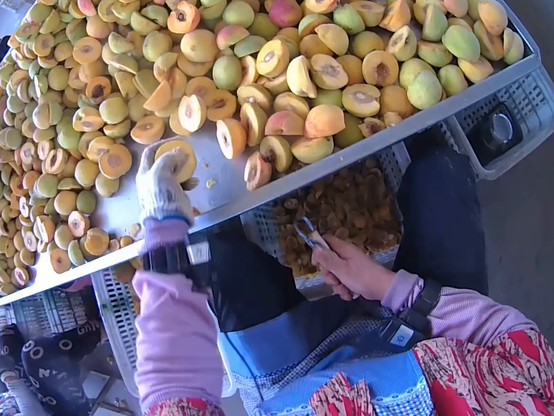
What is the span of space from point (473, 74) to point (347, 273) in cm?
34.8

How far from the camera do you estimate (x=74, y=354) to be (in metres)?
0.69

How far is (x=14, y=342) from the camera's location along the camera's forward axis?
817 millimetres

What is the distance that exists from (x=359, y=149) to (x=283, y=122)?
11.1 centimetres

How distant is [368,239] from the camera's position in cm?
71.5

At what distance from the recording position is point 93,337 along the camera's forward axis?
78.9 cm

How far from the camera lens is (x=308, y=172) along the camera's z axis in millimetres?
396

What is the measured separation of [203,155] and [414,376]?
0.45 metres

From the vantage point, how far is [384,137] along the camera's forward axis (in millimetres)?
368

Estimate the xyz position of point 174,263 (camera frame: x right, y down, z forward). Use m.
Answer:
(-0.121, 0.069, 0.337)

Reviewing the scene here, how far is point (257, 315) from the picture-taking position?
1.312 feet

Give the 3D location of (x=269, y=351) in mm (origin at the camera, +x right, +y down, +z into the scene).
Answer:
(-3, 208, 393)

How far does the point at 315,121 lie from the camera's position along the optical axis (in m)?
0.38

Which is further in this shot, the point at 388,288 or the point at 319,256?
the point at 319,256

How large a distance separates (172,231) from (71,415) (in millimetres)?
911

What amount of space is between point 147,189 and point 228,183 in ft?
0.49

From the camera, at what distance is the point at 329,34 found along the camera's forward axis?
38.9cm

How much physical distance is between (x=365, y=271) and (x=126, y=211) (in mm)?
449

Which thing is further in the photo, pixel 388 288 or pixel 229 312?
pixel 229 312

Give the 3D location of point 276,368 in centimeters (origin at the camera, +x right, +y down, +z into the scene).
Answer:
(0.9, 23.4, 38.6)
